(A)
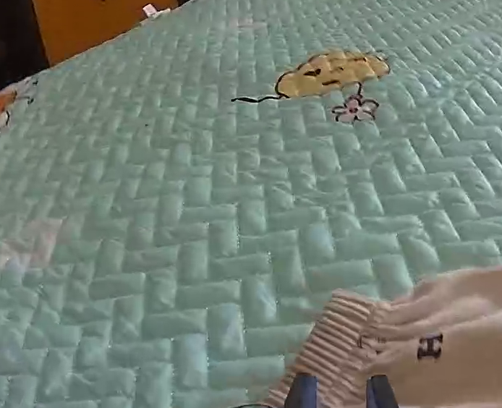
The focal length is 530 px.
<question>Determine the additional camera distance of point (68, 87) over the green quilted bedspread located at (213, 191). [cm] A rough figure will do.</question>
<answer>My estimate is 18 centimetres.</answer>
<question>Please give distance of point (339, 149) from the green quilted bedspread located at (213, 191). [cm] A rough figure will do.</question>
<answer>Somewhere around 8 centimetres.</answer>
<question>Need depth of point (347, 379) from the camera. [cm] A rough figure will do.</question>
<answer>Looks like 17 centimetres.</answer>
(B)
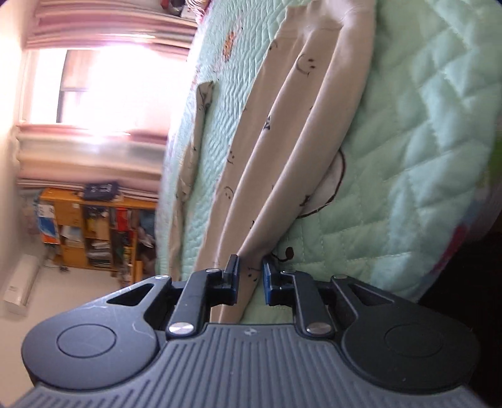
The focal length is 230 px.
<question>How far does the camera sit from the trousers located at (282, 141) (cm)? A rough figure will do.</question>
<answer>It's 13 centimetres away.</answer>
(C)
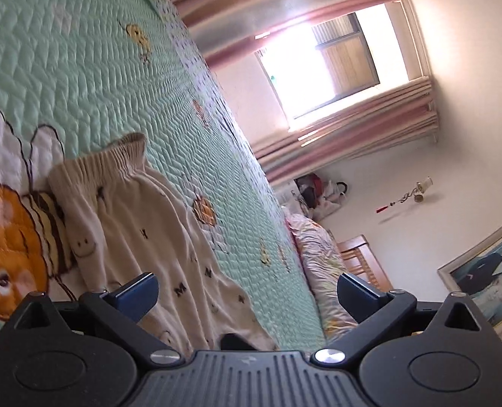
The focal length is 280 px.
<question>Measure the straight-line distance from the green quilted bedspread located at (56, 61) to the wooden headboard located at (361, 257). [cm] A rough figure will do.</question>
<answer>Estimated: 230 centimetres.</answer>
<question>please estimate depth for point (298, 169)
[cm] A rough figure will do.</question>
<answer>About 275 centimetres.</answer>
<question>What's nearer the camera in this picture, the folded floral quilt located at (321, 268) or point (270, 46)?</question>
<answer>The folded floral quilt located at (321, 268), it seems.</answer>
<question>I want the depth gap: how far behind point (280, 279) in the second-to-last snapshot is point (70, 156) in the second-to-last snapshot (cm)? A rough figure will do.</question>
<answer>by 195 centimetres</answer>
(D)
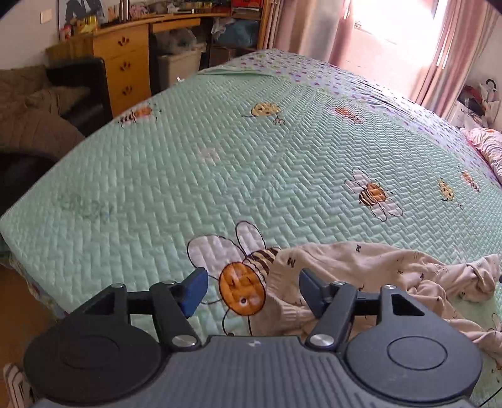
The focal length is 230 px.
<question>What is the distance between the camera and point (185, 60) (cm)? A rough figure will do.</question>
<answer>Its depth is about 166 centimetres.</answer>
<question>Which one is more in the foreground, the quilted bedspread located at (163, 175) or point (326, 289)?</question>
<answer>Should be point (326, 289).</answer>
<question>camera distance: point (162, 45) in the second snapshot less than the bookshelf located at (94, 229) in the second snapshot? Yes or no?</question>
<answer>yes</answer>
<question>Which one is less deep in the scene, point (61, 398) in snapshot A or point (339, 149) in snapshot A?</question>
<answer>Closer: point (61, 398) in snapshot A</answer>
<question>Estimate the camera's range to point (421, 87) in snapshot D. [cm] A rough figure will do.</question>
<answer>Looks like 169 centimetres.</answer>
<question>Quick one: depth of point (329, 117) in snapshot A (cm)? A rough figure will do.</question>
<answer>Approximately 37 centimetres.</answer>
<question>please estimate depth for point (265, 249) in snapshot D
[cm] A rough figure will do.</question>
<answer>Approximately 32 centimetres.</answer>
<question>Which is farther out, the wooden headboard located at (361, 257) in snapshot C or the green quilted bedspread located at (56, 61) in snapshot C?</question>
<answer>The wooden headboard is further.</answer>
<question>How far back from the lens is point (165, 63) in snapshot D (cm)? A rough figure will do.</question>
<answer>About 152 centimetres from the camera.</answer>
